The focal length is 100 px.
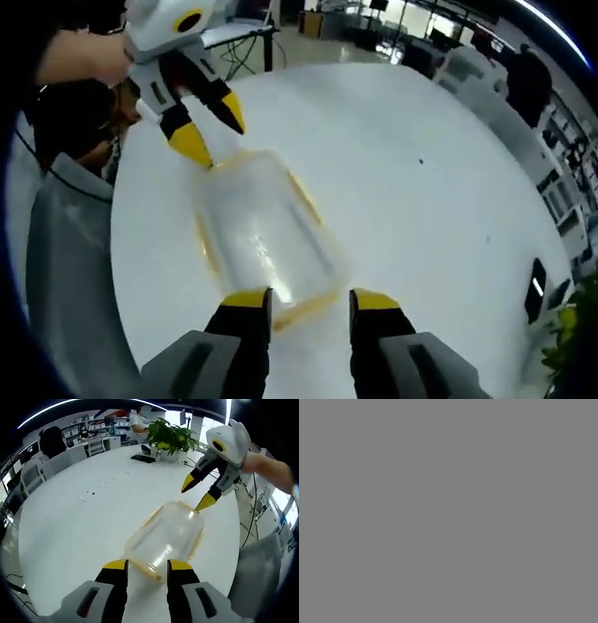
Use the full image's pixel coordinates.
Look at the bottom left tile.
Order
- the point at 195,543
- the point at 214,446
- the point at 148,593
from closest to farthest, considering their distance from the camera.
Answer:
1. the point at 214,446
2. the point at 148,593
3. the point at 195,543

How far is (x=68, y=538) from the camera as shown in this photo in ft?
0.701

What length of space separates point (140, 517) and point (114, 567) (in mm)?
207

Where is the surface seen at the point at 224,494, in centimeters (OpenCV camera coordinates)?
(14.8, -3.9, 14.6)

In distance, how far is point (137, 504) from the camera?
1.056ft

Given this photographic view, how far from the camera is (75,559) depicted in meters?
0.181

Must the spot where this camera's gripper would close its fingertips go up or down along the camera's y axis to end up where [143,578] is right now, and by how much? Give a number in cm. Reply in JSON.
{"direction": "down", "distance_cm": 8.8}

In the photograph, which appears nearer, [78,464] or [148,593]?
[148,593]

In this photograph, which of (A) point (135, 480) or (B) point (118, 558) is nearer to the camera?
(B) point (118, 558)

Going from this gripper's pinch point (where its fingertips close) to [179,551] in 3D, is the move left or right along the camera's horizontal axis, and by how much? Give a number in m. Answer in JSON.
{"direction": "right", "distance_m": 0.083}

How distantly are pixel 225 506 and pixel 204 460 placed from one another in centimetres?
34.7

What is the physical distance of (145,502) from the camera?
334 mm

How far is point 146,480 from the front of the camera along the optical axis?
0.428m

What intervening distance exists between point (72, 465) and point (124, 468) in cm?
57.0

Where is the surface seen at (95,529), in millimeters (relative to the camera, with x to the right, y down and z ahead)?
(-148, 41, 246)

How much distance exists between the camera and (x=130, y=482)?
0.408 m

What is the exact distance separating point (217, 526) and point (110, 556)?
1.171 feet

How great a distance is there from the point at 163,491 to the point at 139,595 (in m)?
0.356

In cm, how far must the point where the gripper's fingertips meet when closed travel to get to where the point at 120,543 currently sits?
12.7

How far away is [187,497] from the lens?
1.239 ft

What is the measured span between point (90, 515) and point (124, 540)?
13.9 cm

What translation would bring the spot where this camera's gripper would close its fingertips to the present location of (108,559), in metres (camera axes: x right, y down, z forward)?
(-0.090, 0.054, 0.075)

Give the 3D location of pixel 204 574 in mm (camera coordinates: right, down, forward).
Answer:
(145, 153, 189)

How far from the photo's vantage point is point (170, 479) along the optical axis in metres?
0.463

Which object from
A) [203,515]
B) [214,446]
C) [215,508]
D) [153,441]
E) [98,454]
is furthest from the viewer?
[98,454]

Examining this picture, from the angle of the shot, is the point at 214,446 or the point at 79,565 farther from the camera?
the point at 79,565

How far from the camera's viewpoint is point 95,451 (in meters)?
2.246
